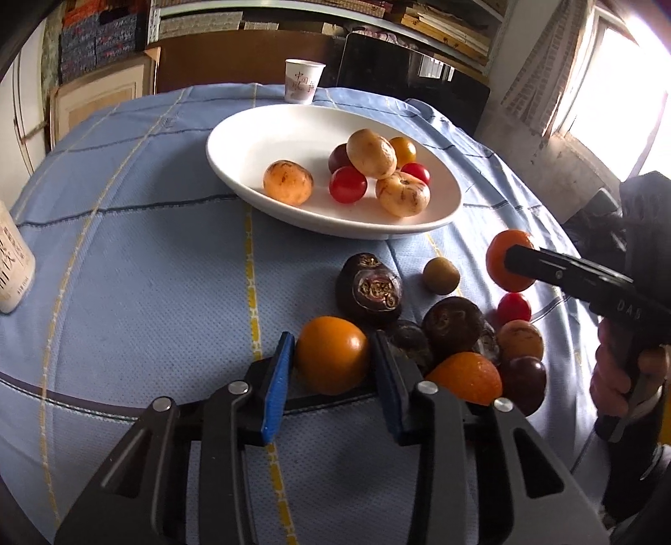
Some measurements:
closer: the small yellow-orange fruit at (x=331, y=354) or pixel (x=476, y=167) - the small yellow-orange fruit at (x=331, y=354)
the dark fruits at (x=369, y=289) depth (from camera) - 14.9cm
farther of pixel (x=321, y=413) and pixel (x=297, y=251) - pixel (x=297, y=251)
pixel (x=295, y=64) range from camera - 33.0cm
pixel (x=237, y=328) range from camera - 13.9cm
